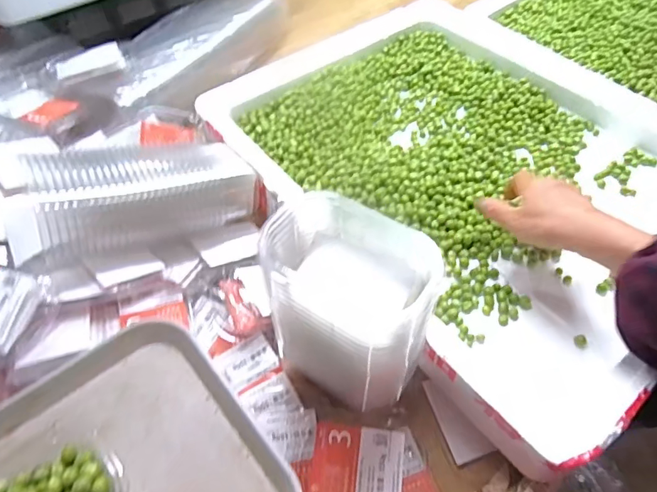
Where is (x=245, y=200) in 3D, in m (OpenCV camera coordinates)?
(-0.094, -0.052, 0.529)

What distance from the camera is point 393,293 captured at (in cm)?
33.5

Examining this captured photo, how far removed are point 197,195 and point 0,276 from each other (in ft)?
0.625

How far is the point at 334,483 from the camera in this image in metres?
0.392

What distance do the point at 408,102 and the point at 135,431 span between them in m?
0.544

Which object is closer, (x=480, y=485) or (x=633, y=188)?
(x=480, y=485)

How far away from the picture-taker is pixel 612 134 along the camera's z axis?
602mm

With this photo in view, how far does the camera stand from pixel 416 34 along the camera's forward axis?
76.0 cm

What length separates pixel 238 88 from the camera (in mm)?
669

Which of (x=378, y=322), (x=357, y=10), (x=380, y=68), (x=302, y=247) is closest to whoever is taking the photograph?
(x=378, y=322)

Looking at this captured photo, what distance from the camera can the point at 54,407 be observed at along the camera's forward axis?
36.0 centimetres

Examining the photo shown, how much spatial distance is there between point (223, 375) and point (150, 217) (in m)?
0.183

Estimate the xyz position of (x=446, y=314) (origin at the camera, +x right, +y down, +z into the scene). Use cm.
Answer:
(11.9, 6.9, 45.4)

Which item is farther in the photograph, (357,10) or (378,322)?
(357,10)

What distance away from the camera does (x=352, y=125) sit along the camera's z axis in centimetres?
62.3

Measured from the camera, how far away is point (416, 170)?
0.549m

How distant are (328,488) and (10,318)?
30.9cm

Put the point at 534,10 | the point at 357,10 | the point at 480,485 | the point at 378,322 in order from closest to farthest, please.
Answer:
1. the point at 378,322
2. the point at 480,485
3. the point at 534,10
4. the point at 357,10

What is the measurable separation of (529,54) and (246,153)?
477 mm

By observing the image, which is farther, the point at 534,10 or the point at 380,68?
the point at 534,10

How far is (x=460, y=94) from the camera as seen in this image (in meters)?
0.666

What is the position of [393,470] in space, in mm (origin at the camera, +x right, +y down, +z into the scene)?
(58, 198, 400)

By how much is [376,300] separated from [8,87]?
58.8 cm
